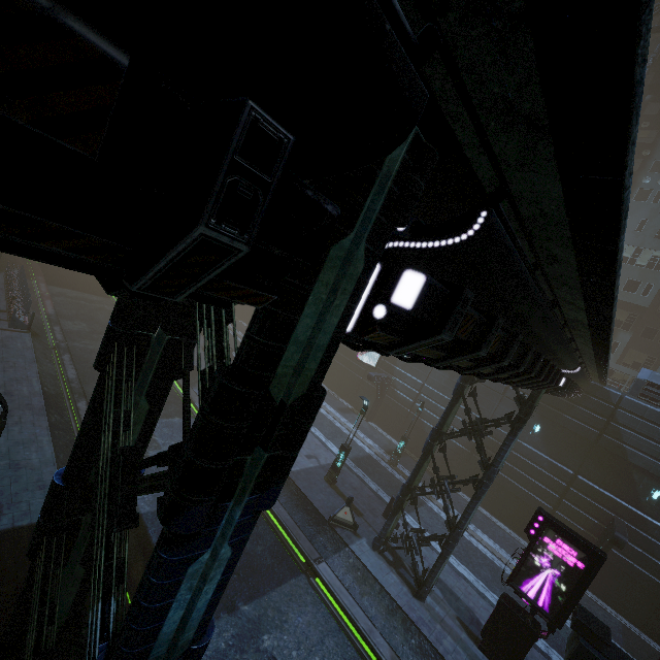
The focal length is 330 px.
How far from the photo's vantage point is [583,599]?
63.7 ft

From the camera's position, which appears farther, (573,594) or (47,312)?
(47,312)

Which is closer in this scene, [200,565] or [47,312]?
[200,565]

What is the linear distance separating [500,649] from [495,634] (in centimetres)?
44

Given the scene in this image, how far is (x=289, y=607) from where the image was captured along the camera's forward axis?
1251 centimetres

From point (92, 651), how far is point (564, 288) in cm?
727

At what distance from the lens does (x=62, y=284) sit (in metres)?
34.2

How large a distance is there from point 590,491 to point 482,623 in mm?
12499

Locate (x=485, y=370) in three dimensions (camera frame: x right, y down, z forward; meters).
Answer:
(2.95, 0.77, 6.27)

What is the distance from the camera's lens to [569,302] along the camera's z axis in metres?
5.85

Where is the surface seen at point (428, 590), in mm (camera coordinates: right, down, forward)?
(4178, 11047, 14000)

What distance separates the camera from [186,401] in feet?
14.8

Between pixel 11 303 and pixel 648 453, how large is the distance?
41.1 meters

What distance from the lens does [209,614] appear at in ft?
11.2

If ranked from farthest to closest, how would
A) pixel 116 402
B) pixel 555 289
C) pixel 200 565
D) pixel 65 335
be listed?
1. pixel 65 335
2. pixel 555 289
3. pixel 116 402
4. pixel 200 565

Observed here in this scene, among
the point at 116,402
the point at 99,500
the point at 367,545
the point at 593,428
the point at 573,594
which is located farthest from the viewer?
the point at 593,428

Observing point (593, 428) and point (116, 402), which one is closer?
point (116, 402)

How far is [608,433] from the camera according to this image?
2120 centimetres

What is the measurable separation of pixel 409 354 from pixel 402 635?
14171 mm

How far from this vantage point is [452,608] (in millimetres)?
14438

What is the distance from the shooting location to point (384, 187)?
2.62 metres

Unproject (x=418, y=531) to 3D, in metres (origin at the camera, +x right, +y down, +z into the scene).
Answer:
(4.15, 9.50, 15.55)

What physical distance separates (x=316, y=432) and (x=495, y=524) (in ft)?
46.8
